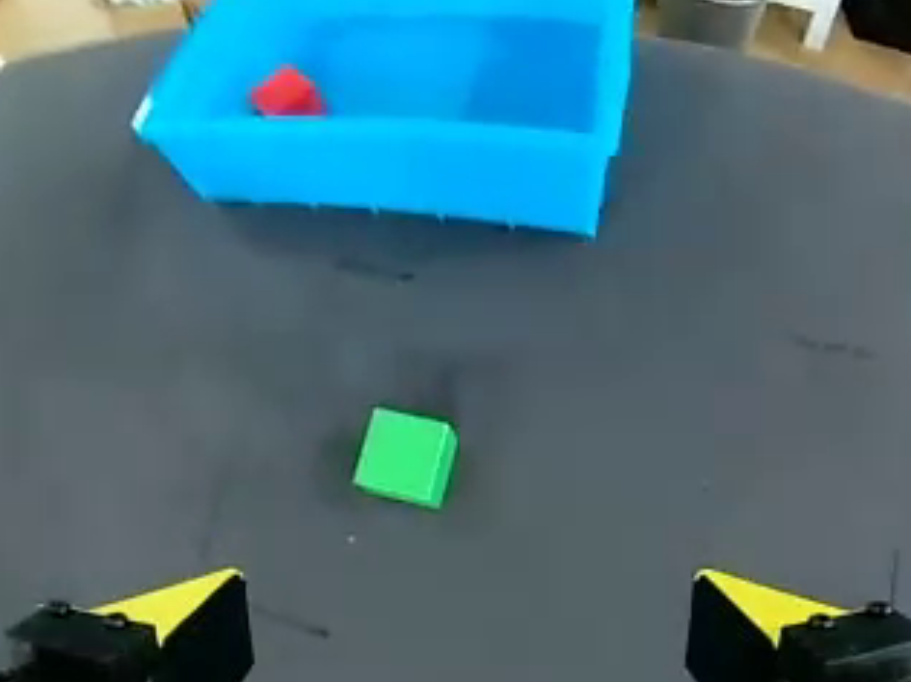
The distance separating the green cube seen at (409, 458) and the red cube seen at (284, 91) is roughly 8 inches.
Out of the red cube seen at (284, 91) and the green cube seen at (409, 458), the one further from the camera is the red cube.
